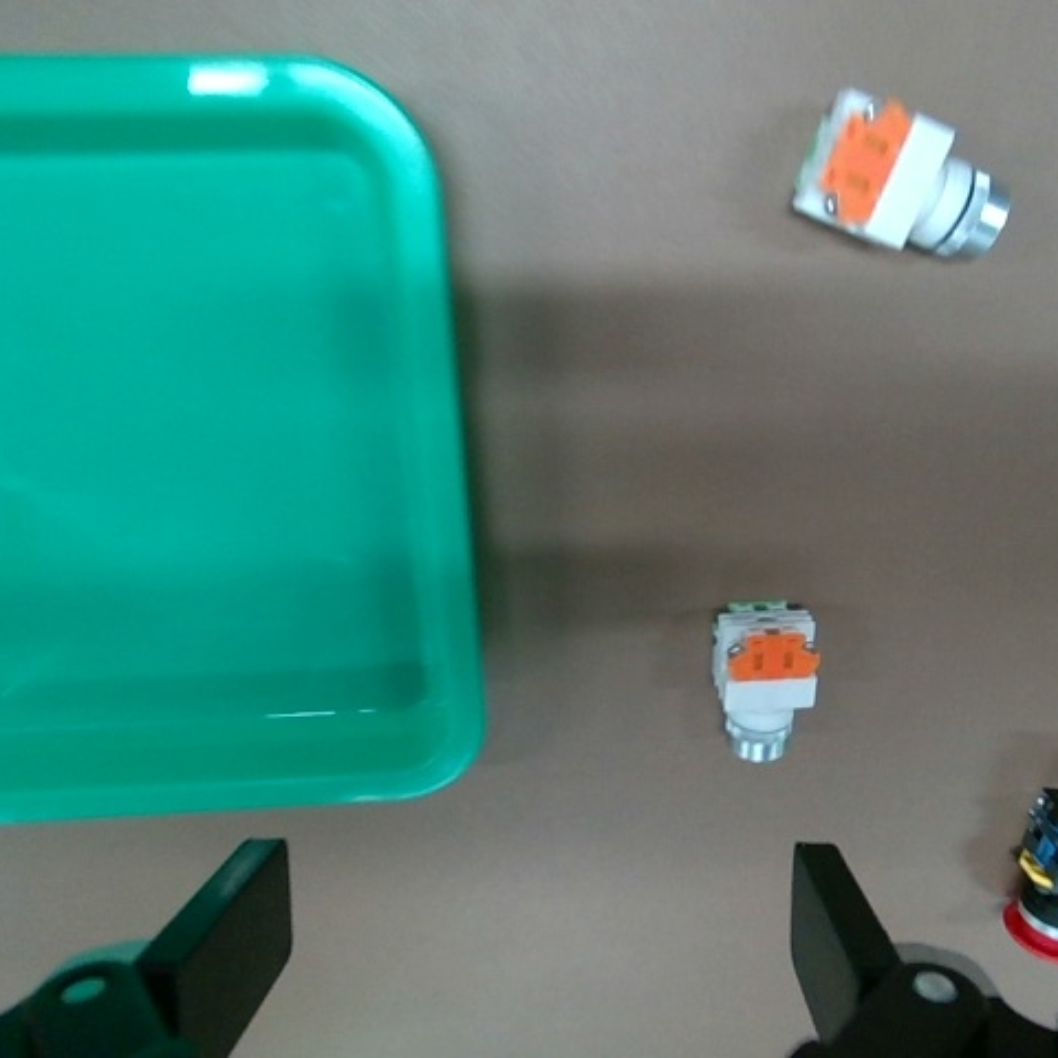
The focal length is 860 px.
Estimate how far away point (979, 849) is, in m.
0.431
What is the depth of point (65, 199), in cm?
27.7
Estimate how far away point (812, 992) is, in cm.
13.6
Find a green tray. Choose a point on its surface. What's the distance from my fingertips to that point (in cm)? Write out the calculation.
Where the fingertips would meet: at (544, 861), depth ≈ 16.4 cm
Green tray: at (181, 567), depth ≈ 33.5 cm
Forward = object depth − fingertip depth = 33.5 − 16.4 = 17.1 cm
Right of the fingertips ≈ -15.4 cm
Down from the fingertips ≈ -5.1 cm
Total distance = √(forward² + right² + down²) = √(17.1² + (-15.4)² + (-5.1)²) = 23.6 cm
